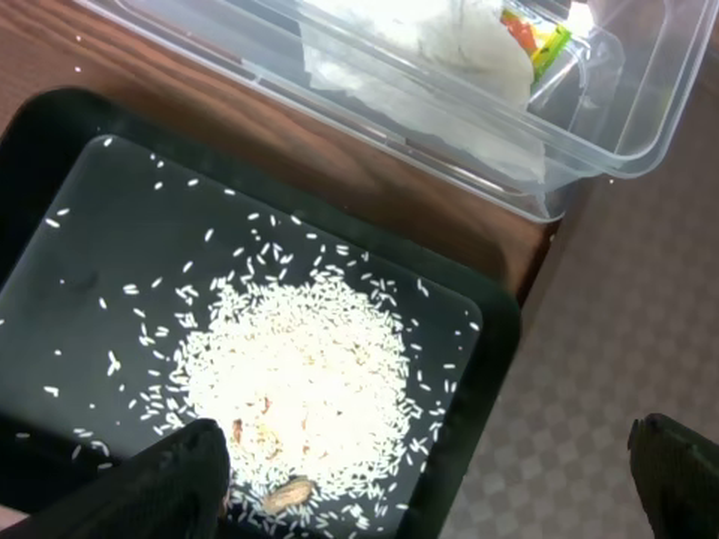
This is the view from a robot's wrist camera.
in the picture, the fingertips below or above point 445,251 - below
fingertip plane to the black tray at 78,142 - 19.7 centimetres
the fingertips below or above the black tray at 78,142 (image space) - below
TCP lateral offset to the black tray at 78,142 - left: 19.0 centimetres
